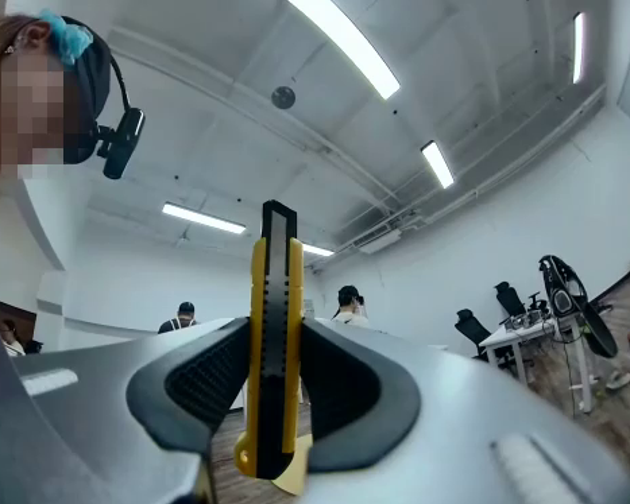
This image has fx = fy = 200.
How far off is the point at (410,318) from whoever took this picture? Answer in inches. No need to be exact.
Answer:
154 in.
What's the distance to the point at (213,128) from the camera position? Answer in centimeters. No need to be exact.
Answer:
179 cm.
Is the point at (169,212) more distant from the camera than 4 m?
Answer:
No.
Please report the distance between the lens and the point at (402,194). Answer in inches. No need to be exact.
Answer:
155 in.
